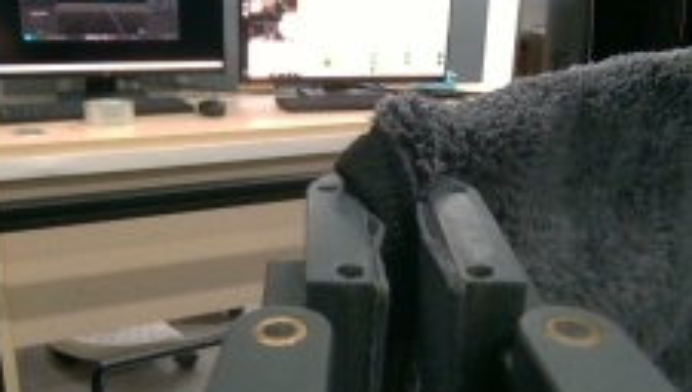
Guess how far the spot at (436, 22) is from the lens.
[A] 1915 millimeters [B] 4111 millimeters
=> A
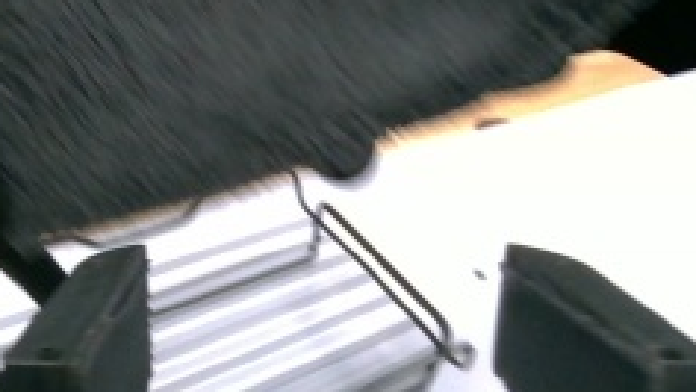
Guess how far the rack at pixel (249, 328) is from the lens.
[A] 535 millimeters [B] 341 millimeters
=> B
